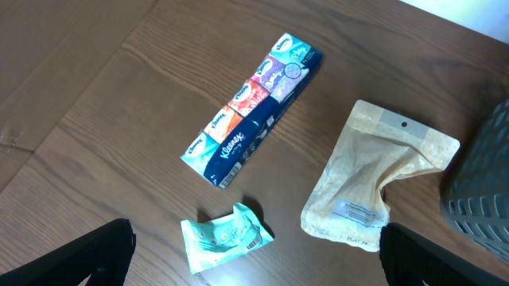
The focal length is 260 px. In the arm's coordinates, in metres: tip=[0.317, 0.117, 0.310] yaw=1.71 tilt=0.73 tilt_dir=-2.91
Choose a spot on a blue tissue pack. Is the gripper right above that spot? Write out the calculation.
Blue tissue pack: pixel (287, 70)
Spot straight below the gripper: (271, 219)
Offset right in the picture ≈ 0.028 m
Offset up in the picture ≈ 0.224 m
Picture right, in the arm's axes = (cos(yaw), sin(yaw)) = (cos(1.71), sin(1.71)) = (-0.139, 0.990)
Picture up, in the arm's axes = (-sin(yaw), cos(yaw)) = (-0.990, -0.139)
Move = offset right × picture right + offset up × picture up = 0.028 × (-0.139, 0.990) + 0.224 × (-0.990, -0.139) = (-0.226, -0.003) m
New position = tip + move = (0.317, 0.117) + (-0.226, -0.003) = (0.091, 0.114) m
Distance to move = √((-0.226)² + (-0.003)²) = 0.226 m
Lined up (within 0.02 m)? 0.226 ≥ 0.02, so no
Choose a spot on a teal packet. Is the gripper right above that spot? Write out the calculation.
Teal packet: pixel (219, 239)
Spot straight below the gripper: (271, 219)
Offset right in the picture ≈ -0.075 m
Offset up in the picture ≈ -0.029 m
Picture right, in the arm's axes = (cos(yaw), sin(yaw)) = (cos(1.71), sin(1.71)) = (-0.139, 0.990)
Picture up, in the arm's axes = (-sin(yaw), cos(yaw)) = (-0.990, -0.139)
Move = offset right × picture right + offset up × picture up = -0.075 × (-0.139, 0.990) + (-0.029) × (-0.990, -0.139) = (0.039, -0.070) m
New position = tip + move = (0.317, 0.117) + (0.039, -0.070) = (0.356, 0.047) m
Distance to move = √(0.039² + (-0.070)²) = 0.080 m
Lined up (within 0.02 m)? 0.080 ≥ 0.02, so no
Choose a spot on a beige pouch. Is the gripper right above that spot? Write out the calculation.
Beige pouch: pixel (390, 149)
Spot straight below the gripper: (271, 219)
Offset right in the picture ≈ 0.175 m
Offset up in the picture ≈ 0.100 m
Picture right, in the arm's axes = (cos(yaw), sin(yaw)) = (cos(1.71), sin(1.71)) = (-0.139, 0.990)
Picture up, in the arm's axes = (-sin(yaw), cos(yaw)) = (-0.990, -0.139)
Move = offset right × picture right + offset up × picture up = 0.175 × (-0.139, 0.990) + 0.100 × (-0.990, -0.139) = (-0.123, 0.159) m
New position = tip + move = (0.317, 0.117) + (-0.123, 0.159) = (0.194, 0.276) m
Distance to move = √((-0.123)² + 0.159²) = 0.201 m
Lined up (within 0.02 m)? 0.201 ≥ 0.02, so no
